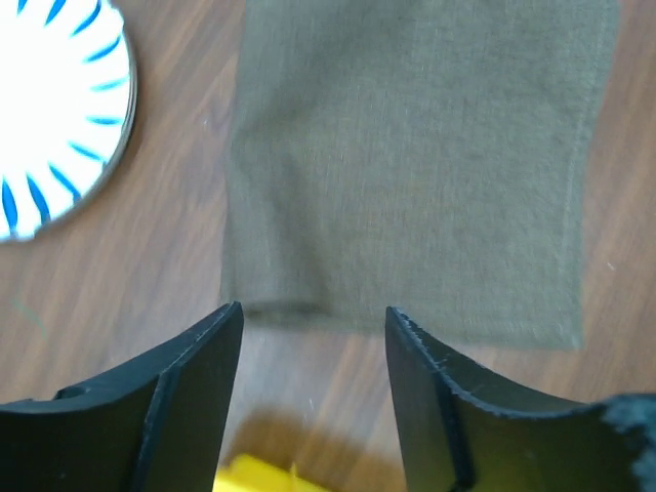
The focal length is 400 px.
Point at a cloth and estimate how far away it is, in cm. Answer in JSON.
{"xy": [413, 133], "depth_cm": 27.1}
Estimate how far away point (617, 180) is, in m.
0.273
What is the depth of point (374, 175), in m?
0.270
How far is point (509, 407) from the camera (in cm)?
6.3
